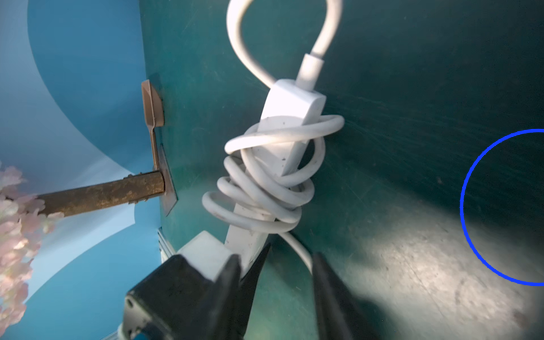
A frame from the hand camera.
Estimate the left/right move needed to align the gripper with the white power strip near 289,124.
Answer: Roughly 0.9 centimeters to the right.
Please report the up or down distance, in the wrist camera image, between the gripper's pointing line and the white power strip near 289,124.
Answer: Around 5.8 centimeters up, I think.
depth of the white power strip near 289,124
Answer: Roughly 10.5 centimeters from the viewpoint.
